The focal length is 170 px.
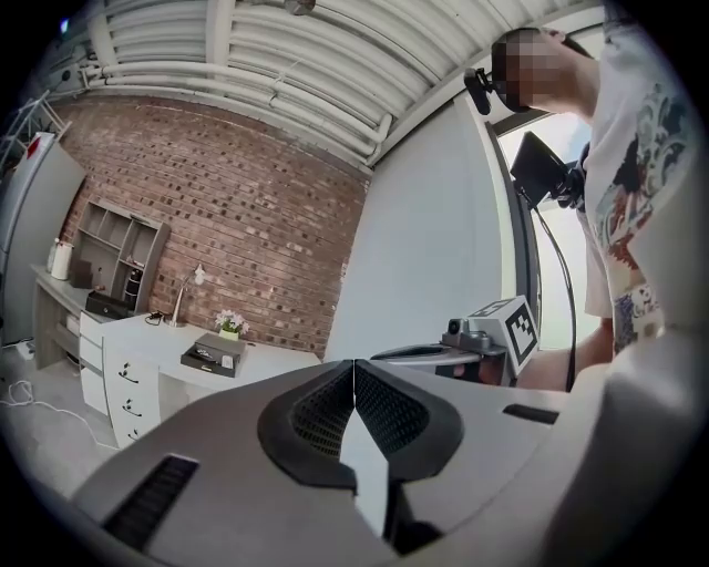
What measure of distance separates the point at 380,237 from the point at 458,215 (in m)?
0.588

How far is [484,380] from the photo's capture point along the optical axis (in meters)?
0.135

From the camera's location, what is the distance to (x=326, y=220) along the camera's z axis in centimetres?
137.9

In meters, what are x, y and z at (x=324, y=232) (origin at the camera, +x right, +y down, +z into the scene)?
(-0.240, -0.402, 1.364)

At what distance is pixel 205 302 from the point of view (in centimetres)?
91.7

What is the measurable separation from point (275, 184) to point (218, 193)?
1.465 feet

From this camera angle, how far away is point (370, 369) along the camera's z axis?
9.1 centimetres

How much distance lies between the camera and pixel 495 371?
0.404 ft

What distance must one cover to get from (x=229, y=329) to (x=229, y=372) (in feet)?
1.297

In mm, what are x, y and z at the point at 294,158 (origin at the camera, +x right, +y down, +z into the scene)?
(-521, -1080, 1257)

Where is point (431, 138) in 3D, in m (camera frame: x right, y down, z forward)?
(0.571, -1.022, 0.931)

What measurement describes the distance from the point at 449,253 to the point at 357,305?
2.312ft

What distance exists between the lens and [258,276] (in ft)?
3.635

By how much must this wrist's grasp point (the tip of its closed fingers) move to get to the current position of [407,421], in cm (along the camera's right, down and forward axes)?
(1.6, 0.8, -5.2)

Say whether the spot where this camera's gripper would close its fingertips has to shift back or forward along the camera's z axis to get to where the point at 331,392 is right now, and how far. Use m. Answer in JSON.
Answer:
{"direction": "back", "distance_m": 0.033}

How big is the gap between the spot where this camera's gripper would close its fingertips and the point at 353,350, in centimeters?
100.8

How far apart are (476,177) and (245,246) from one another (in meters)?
1.419

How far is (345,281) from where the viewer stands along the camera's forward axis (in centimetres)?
139.3

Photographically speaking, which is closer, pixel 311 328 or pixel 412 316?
pixel 412 316

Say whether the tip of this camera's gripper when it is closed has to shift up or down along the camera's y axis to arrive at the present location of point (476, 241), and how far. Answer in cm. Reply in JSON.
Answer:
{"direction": "up", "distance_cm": 19.0}

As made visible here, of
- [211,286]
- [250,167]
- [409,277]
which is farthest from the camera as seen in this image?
[250,167]

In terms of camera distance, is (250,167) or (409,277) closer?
(409,277)

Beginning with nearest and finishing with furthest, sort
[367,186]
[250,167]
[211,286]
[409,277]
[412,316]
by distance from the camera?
1. [412,316]
2. [409,277]
3. [211,286]
4. [250,167]
5. [367,186]

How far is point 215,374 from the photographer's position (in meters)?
0.504

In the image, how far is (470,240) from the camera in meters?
0.546

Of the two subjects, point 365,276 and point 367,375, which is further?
point 365,276

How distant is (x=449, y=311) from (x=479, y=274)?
0.168 meters
